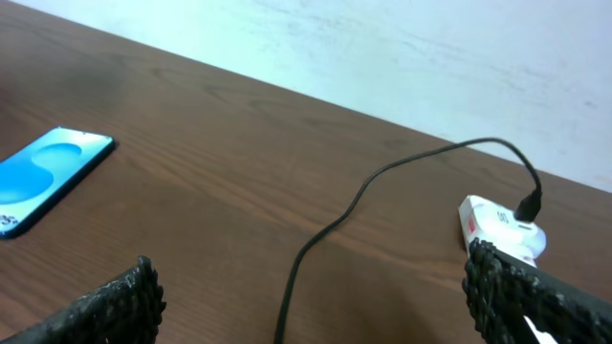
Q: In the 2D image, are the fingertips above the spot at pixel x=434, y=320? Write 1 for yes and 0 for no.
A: 1
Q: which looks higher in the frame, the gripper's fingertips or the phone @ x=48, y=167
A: The phone @ x=48, y=167
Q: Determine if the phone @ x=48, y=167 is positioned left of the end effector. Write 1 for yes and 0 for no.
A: 1
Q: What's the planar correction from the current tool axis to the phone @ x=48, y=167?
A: Left: 260 mm and down: 55 mm
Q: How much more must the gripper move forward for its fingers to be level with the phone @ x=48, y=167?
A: Around 210 mm
